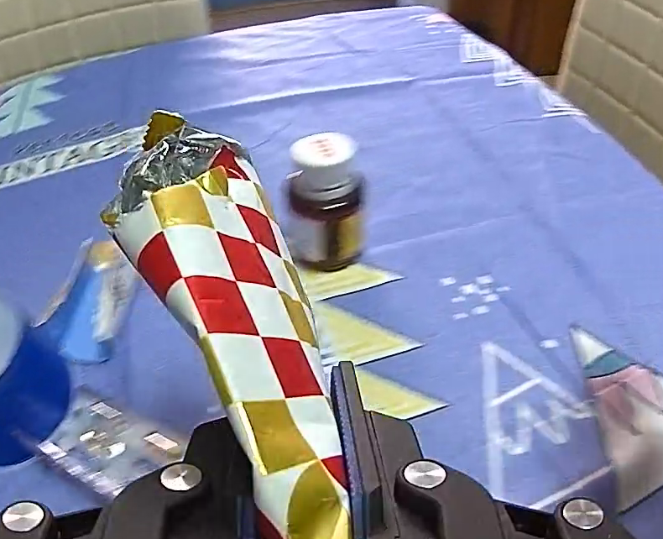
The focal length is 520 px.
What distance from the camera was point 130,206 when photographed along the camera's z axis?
111 mm

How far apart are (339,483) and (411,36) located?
546 mm

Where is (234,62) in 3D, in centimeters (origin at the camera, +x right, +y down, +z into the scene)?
(-9.7, -21.0, 48.9)

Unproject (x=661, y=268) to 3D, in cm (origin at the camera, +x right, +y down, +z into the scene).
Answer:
(21.7, 0.1, 28.9)

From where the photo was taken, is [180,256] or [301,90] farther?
[301,90]

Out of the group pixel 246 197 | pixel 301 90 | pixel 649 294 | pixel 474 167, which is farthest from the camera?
pixel 301 90

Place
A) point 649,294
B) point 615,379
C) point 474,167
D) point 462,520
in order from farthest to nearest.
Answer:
point 474,167 → point 649,294 → point 615,379 → point 462,520

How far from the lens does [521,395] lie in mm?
235

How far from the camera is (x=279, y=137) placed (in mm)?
387

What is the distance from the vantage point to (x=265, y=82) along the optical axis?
1.486 ft

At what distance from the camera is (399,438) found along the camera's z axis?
0.297 feet

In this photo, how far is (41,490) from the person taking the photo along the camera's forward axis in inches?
7.72

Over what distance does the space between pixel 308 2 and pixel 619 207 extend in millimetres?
3002

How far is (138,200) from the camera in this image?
0.11 meters

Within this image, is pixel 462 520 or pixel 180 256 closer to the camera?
pixel 462 520

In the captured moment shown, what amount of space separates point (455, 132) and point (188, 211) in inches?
13.06

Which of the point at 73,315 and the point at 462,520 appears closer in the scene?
the point at 462,520

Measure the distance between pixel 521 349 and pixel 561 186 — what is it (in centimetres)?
15.2

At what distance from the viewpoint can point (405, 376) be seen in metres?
0.24

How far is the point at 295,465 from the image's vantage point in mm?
80

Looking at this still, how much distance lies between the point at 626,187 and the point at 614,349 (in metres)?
0.16

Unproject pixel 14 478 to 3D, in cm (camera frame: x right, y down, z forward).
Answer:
(-14.9, 10.2, 19.8)

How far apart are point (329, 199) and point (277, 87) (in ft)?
0.76
